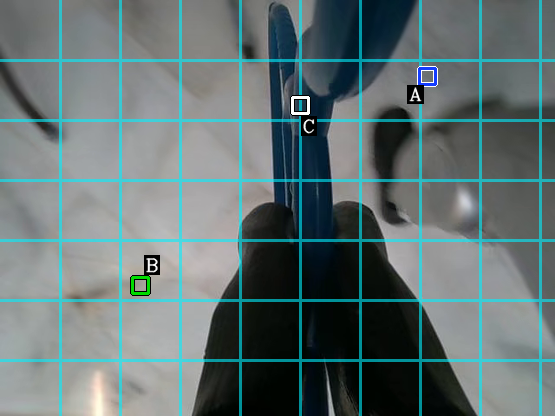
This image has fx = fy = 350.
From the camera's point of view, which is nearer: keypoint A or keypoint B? Keypoint A.
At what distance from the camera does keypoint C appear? 2.8 in.
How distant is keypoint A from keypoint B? 24.8 in.
